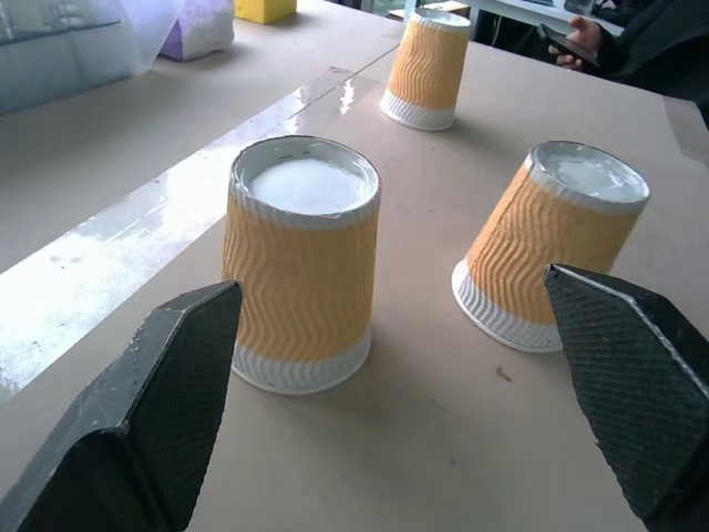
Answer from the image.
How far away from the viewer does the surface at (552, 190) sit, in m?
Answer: About 0.185 m.
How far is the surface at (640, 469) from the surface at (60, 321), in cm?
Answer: About 21.9 cm.
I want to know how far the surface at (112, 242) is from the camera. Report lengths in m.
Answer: About 0.241 m.
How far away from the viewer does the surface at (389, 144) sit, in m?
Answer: About 0.362 m.
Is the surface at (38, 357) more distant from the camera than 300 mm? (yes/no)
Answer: No.
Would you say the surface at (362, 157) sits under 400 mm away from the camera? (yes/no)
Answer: Yes.
